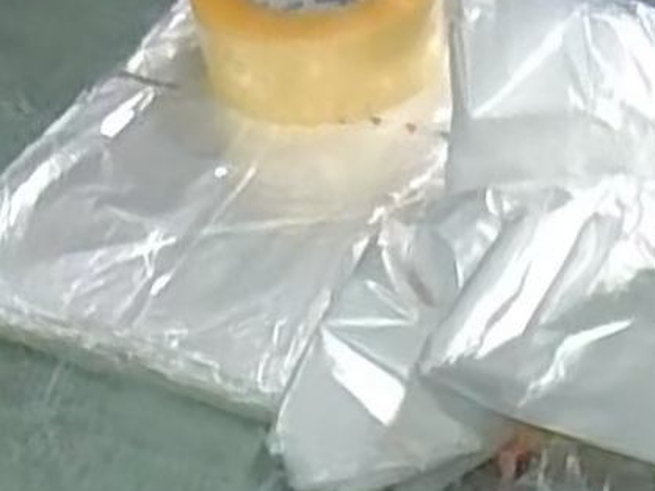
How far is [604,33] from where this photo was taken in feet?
1.52

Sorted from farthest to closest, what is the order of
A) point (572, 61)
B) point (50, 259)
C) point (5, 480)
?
point (50, 259)
point (5, 480)
point (572, 61)

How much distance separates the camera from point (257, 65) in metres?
0.63

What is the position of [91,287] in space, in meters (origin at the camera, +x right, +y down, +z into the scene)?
(-0.109, 0.020, 0.546)

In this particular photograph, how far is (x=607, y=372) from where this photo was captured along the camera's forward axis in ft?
1.34

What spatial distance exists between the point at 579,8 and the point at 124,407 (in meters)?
0.26

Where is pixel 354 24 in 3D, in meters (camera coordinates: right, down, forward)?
(0.015, -0.118, 0.635)

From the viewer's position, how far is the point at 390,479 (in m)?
0.46

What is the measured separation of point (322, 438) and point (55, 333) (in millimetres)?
148

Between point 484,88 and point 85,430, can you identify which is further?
point 85,430

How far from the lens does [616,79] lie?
17.79 inches

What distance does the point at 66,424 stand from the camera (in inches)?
20.78

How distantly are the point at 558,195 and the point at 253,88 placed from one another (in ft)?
0.85

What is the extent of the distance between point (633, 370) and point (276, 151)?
256 millimetres

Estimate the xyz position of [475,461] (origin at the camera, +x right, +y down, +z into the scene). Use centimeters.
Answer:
(5.9, 8.6, 46.0)

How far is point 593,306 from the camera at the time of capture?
1.311 ft

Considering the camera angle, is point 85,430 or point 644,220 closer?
point 644,220

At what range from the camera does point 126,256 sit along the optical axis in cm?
55.8

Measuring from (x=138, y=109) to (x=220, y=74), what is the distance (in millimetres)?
49

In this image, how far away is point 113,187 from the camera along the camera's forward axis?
592mm

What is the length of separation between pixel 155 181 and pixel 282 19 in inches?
4.53

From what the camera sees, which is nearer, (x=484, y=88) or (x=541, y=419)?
(x=541, y=419)

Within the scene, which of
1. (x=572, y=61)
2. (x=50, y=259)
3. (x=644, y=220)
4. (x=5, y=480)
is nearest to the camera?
(x=644, y=220)
